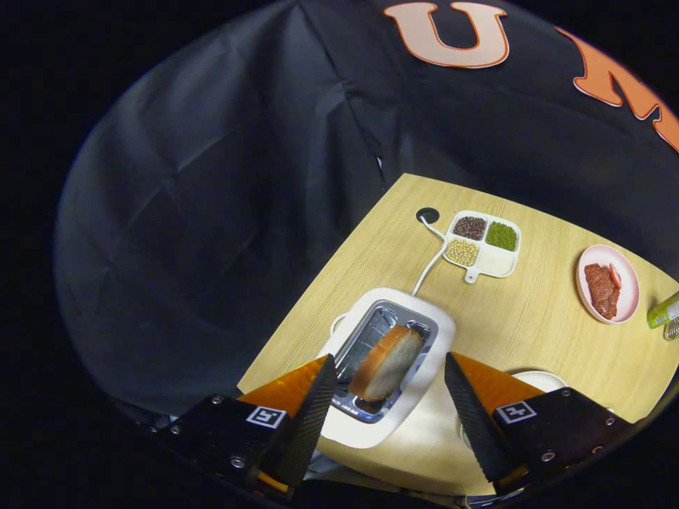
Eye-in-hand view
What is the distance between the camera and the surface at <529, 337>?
10.4 in

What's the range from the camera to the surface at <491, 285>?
13.8 in

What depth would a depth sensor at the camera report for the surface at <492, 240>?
15.2 in

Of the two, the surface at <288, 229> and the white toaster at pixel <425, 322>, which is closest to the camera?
the white toaster at pixel <425, 322>

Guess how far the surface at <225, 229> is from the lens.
27.6 in

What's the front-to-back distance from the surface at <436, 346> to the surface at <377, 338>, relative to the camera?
1.6 in

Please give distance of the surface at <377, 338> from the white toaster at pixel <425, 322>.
2.2 in

